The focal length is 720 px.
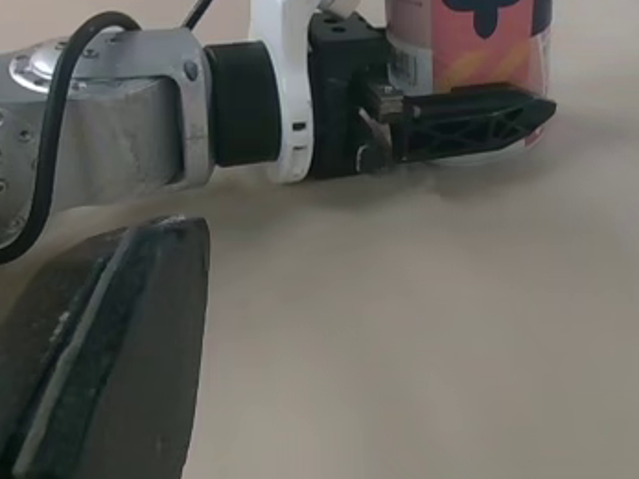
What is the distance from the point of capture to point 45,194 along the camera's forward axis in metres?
0.240

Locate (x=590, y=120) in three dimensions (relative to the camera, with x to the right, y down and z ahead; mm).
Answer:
(127, -56, 329)

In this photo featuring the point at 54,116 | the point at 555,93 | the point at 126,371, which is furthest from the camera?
the point at 555,93

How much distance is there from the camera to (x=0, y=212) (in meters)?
0.249

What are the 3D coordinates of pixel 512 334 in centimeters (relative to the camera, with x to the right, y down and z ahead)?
(6.1, 3.0, 23.0)

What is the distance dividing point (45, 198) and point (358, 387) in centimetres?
11.7

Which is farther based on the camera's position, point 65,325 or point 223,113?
point 223,113

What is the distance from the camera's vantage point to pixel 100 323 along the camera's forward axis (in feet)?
0.227

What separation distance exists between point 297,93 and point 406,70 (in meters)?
0.050

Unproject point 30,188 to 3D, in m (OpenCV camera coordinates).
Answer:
(-0.097, -0.017, 0.252)

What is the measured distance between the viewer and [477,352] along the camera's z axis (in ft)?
0.738

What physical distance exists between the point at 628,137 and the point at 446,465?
0.191 m

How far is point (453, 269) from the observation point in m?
0.258

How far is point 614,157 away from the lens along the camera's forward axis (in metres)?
0.304

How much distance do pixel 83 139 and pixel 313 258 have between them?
91 mm

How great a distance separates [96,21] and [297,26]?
0.229 feet

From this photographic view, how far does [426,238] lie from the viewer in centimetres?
27.3

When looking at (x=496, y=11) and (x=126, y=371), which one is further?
(x=496, y=11)

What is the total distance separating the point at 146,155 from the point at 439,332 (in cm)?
12.2

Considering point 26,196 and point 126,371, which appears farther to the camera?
point 26,196

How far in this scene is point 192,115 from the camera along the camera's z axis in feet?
0.870

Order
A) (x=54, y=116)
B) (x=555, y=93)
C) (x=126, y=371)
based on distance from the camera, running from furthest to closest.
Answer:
(x=555, y=93)
(x=54, y=116)
(x=126, y=371)

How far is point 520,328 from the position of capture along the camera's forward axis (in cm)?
23.1
